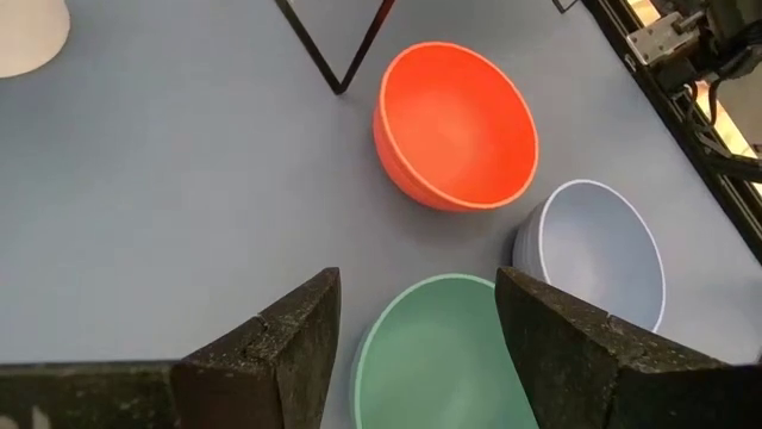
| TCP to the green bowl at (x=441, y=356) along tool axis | 15.5 cm |
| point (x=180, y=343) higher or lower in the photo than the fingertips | Lower |
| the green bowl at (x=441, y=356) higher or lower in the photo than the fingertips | Lower |
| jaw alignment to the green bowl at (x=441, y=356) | Right by 3.4 cm; down by 15.4 cm |
